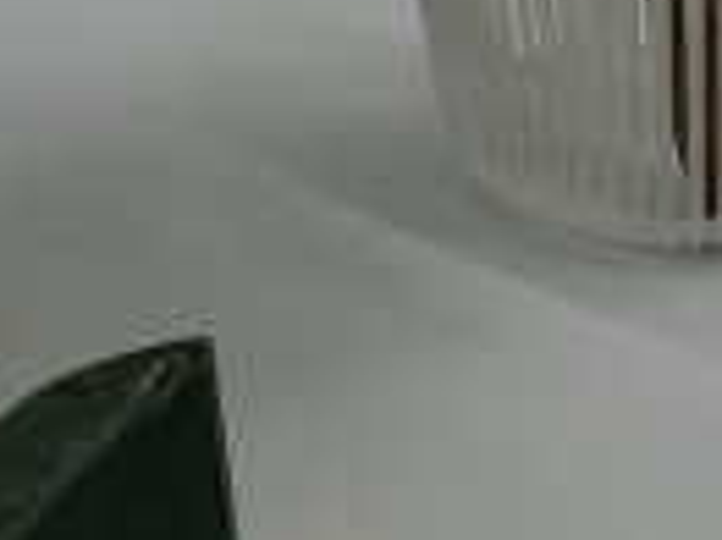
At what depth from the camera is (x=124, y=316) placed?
0.32 m

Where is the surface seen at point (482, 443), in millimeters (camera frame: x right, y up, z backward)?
(26, -37, -254)

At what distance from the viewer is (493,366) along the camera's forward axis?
0.899ft

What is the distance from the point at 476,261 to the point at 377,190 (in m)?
0.05

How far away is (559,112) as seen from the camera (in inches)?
11.13

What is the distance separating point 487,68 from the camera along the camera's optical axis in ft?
0.97

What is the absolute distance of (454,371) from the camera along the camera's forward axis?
0.28 m

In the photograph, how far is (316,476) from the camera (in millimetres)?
256

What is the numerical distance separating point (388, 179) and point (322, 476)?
0.400 ft

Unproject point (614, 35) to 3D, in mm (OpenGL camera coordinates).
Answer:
(56, 52, -263)

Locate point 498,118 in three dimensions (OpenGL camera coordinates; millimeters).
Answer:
(35, 38, -304)

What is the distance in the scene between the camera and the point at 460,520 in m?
0.24

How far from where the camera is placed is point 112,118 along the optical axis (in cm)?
42.1

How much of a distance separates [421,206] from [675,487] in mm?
132

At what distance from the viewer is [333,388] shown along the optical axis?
280 millimetres
